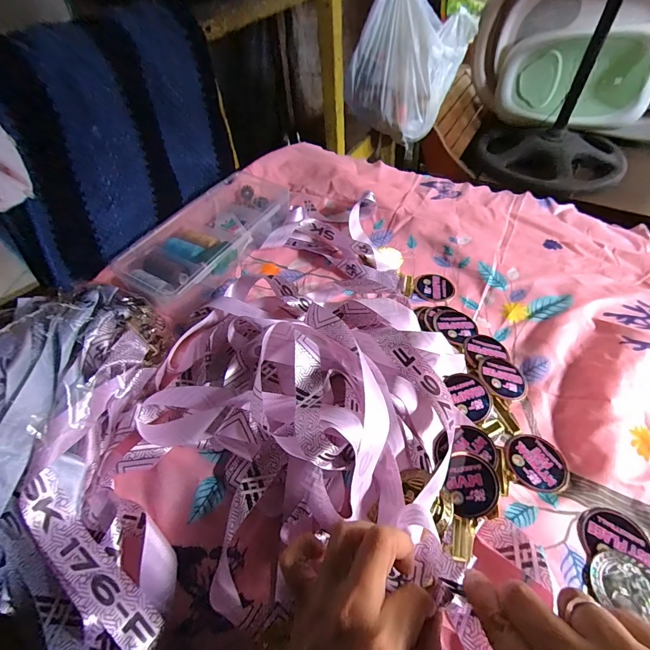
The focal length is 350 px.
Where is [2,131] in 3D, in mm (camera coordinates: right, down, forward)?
(-274, -165, 294)

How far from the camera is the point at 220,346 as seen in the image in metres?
0.39

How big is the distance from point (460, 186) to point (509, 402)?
0.41 meters

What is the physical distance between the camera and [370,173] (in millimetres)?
628

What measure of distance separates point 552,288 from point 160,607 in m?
0.50

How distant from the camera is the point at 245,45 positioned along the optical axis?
61.47 inches

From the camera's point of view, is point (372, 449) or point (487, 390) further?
point (487, 390)

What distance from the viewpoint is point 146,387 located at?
0.32 meters

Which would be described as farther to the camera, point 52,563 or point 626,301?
point 626,301

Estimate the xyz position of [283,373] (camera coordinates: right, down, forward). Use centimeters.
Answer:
(-4.4, 5.1, 36.8)

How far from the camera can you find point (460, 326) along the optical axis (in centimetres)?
39.9

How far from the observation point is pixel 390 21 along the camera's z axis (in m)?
0.94

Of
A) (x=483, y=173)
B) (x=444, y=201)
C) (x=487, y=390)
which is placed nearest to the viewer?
(x=487, y=390)

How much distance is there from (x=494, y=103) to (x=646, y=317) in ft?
4.28

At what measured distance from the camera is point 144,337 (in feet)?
1.09

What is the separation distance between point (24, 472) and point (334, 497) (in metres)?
0.22

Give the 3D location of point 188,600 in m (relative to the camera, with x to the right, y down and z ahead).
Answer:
(-0.099, 0.199, 0.251)

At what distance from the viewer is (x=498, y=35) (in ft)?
3.98

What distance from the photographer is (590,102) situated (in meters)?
1.21

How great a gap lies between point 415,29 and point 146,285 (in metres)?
1.02

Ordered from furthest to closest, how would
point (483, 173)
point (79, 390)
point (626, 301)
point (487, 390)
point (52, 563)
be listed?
point (483, 173) → point (626, 301) → point (487, 390) → point (79, 390) → point (52, 563)

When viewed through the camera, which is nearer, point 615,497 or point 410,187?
point 615,497

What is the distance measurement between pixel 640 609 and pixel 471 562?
0.371ft
